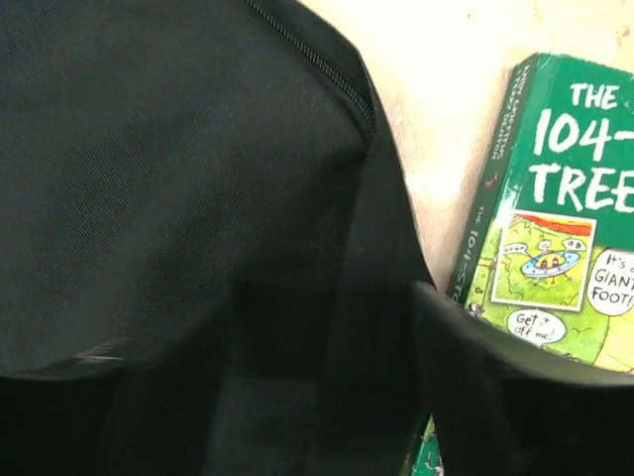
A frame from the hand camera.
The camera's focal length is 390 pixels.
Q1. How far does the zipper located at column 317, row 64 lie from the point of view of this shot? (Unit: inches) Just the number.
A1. 5.5

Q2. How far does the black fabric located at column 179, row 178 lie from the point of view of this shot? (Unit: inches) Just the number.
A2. 5.4

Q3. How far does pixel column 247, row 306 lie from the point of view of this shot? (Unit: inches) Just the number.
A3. 5.7

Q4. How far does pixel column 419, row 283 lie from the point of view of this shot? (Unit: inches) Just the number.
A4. 5.7

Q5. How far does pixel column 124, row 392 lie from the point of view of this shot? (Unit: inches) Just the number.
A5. 2.7

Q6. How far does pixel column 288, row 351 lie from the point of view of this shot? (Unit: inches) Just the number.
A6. 5.8

